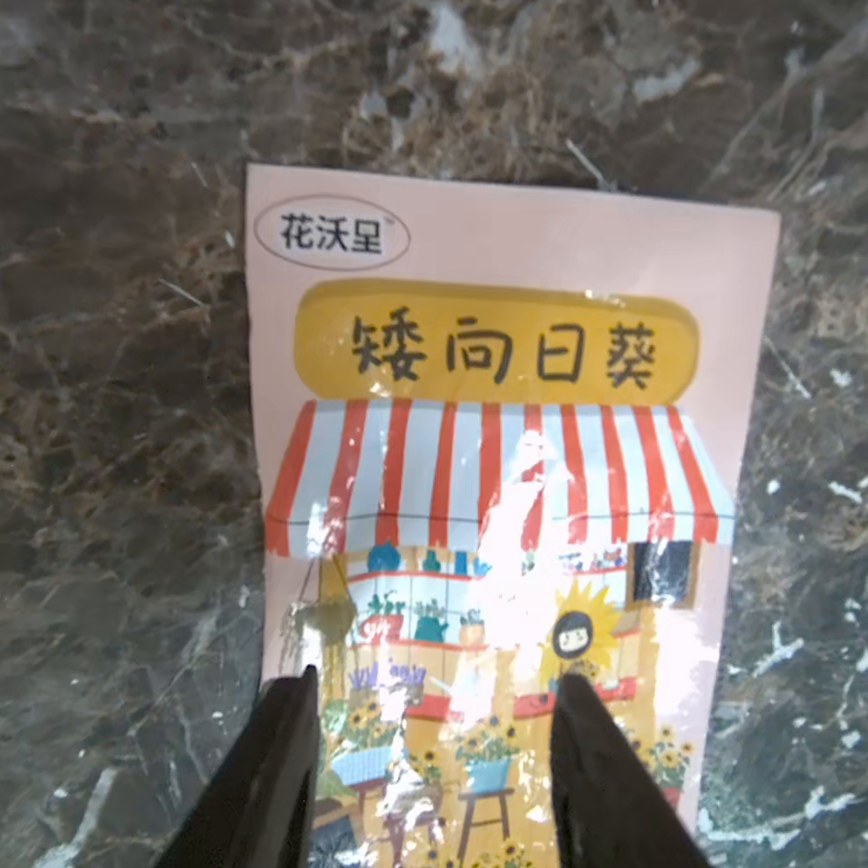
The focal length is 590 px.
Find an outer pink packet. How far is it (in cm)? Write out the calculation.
Position in the image: (502, 344)
Opposite edges: (267, 532), (729, 568)
Span in the image = √((729 - 267)² + (568 - 532)²) = 463 px
Physical span ≈ 10.7 cm
Depth = focal length · physical span / span in the image = 590 · 10.7 / 463 = 13.6 cm
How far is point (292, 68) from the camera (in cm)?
11.3
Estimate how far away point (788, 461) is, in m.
0.143
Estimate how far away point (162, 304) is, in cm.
11.6
